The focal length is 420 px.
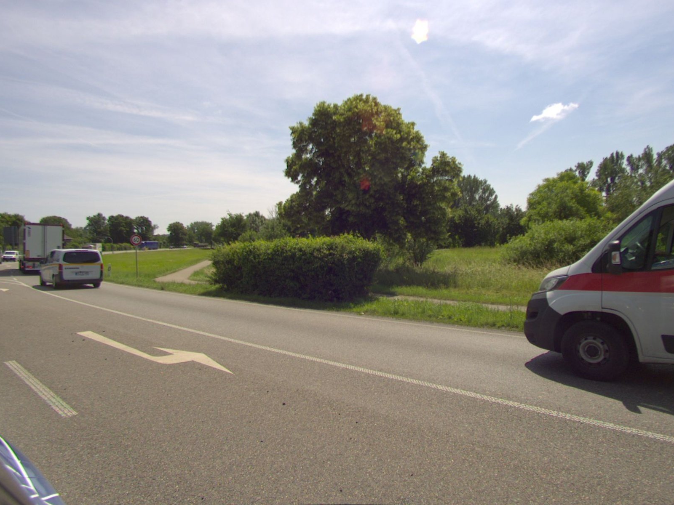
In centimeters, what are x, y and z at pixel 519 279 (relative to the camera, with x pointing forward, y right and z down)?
(1609, 709, 103)

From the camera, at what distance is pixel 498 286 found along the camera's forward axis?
597 inches

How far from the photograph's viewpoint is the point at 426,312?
10194mm

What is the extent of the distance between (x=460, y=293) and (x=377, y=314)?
5.51m

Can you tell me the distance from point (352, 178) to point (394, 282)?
535cm

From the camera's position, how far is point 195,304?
44.6 feet

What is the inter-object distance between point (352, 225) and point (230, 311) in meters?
11.2

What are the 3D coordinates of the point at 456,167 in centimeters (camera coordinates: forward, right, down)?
(1865, 540, -369)

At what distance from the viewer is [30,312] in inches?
462

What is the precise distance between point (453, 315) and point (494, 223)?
3793cm

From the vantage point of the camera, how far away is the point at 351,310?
1147cm

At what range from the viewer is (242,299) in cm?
1514

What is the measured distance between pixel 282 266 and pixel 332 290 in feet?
7.18

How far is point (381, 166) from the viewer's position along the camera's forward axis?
18108 millimetres

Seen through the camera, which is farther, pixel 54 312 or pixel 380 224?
pixel 380 224

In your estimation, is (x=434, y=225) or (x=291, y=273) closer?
(x=291, y=273)

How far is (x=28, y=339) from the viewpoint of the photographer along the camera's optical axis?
7697mm

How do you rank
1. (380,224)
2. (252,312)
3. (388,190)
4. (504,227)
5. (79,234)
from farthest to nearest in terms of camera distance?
1. (504,227)
2. (79,234)
3. (380,224)
4. (388,190)
5. (252,312)

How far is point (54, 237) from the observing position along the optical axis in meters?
33.6

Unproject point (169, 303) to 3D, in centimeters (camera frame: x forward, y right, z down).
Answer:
(1398, -547, 161)

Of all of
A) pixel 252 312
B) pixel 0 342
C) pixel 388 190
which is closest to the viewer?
pixel 0 342

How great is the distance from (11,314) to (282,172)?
13.1 metres

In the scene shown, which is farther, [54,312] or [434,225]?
[434,225]
